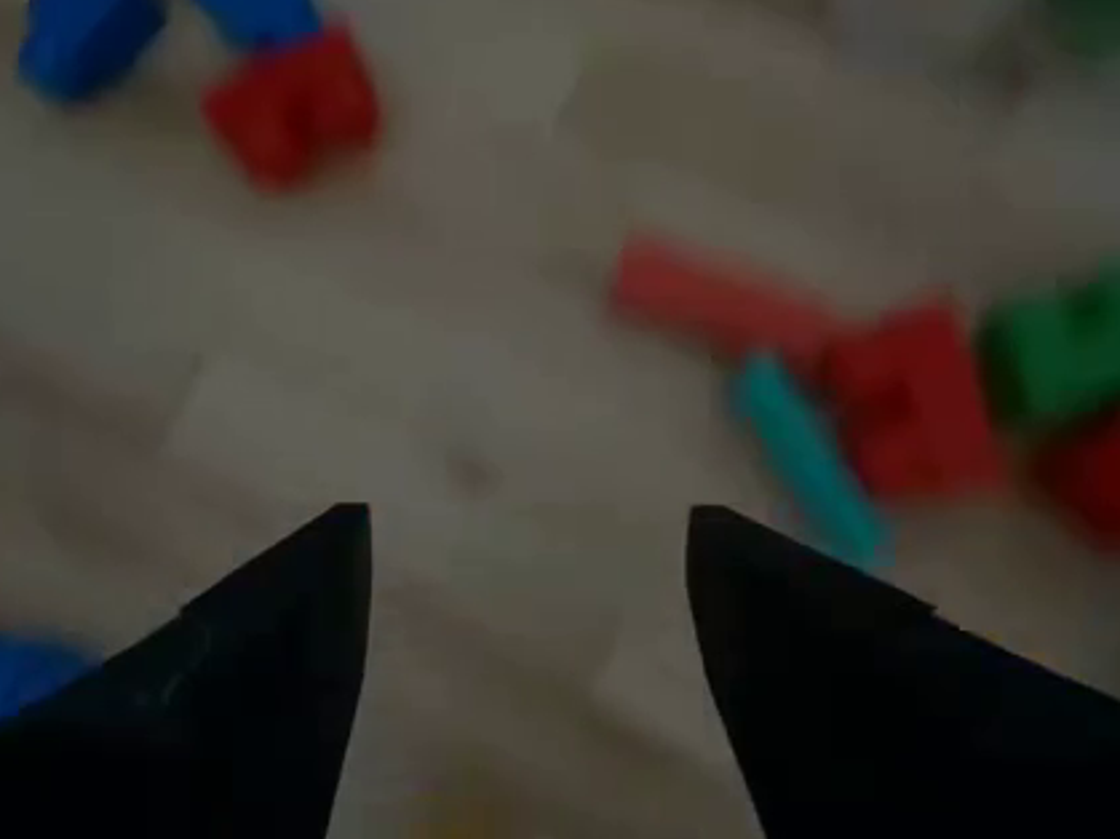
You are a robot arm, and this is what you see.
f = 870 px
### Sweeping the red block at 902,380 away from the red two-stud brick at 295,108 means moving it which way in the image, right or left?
right

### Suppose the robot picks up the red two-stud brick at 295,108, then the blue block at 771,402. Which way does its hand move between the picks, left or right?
right

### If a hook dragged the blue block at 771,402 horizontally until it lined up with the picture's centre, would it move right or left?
left

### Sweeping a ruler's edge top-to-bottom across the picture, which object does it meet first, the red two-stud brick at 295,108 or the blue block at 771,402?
the red two-stud brick

